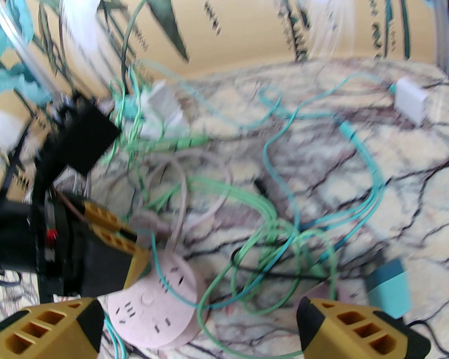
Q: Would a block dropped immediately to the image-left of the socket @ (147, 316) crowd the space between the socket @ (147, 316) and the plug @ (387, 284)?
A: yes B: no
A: B
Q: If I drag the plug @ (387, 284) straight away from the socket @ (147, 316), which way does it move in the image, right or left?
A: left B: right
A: B
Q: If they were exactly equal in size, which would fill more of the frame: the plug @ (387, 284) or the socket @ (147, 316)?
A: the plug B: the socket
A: A
